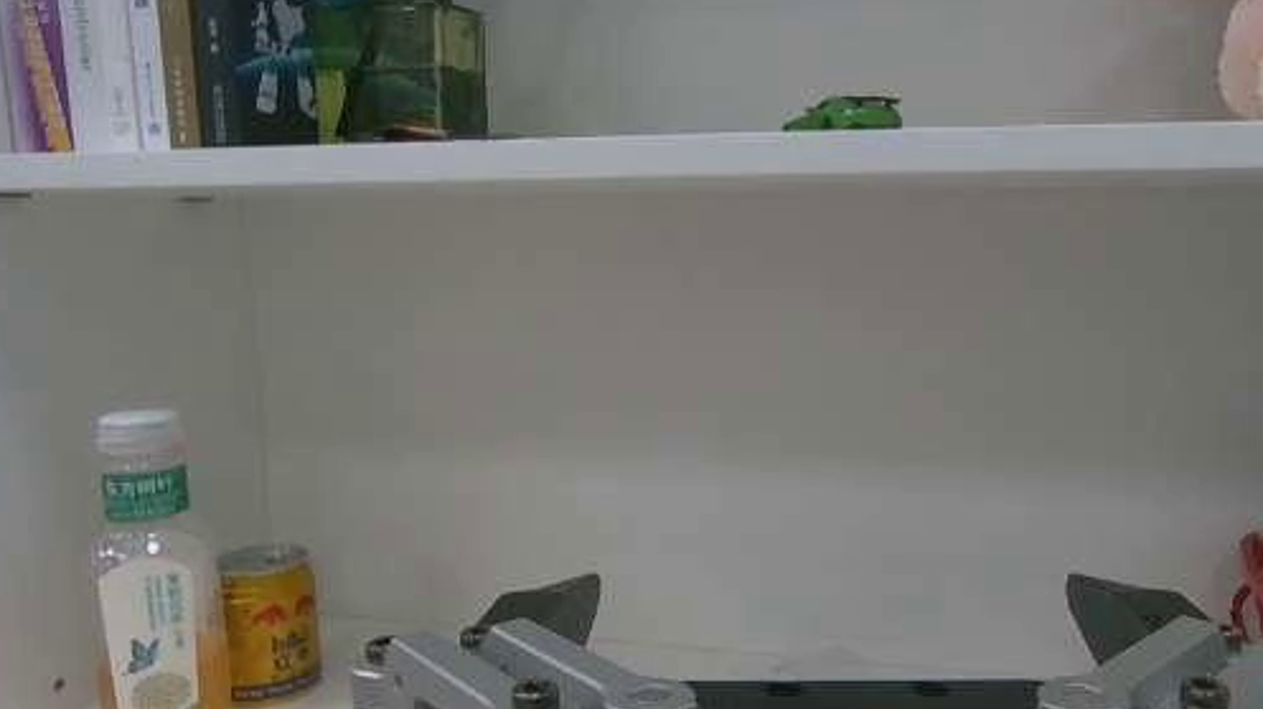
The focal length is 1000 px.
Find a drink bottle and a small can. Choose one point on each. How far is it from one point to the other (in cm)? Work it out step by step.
Drink bottle: at (156, 593), depth: about 54.4 cm
Small can: at (270, 621), depth: about 63.1 cm
Gap in the image plane: about 4.2 cm
Depth gap = 63.1 - 54.4 = 8.7 cm
Straight-line distance = sqrt(gap in the image plane^2 + depth gap^2) = sqrt(4.2^2 + 8.7^2) = 9.7 cm
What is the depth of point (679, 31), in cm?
66.7
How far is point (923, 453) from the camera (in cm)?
67.1
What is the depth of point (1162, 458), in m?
0.64
